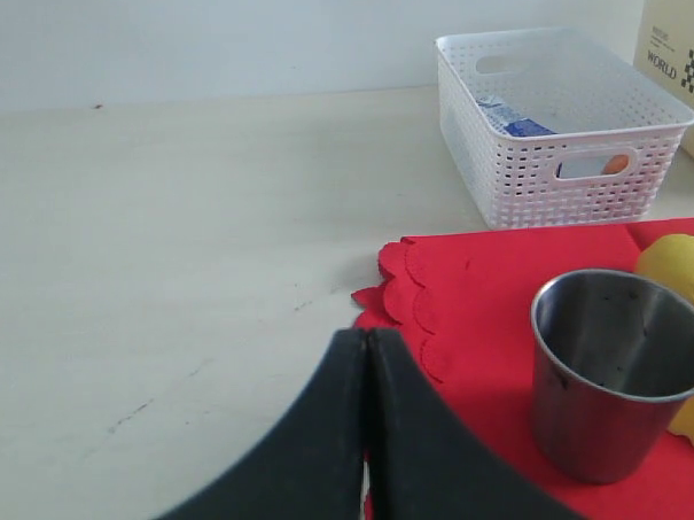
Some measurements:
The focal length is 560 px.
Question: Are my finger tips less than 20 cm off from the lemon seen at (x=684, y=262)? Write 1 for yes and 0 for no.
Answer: 0

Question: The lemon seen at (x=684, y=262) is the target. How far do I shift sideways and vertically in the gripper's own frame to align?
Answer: right 18.1 cm, then down 6.6 cm

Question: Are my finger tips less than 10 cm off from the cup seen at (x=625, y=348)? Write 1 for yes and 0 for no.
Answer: 0

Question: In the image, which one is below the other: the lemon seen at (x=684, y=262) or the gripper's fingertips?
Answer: the gripper's fingertips

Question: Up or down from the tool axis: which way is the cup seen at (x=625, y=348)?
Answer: down

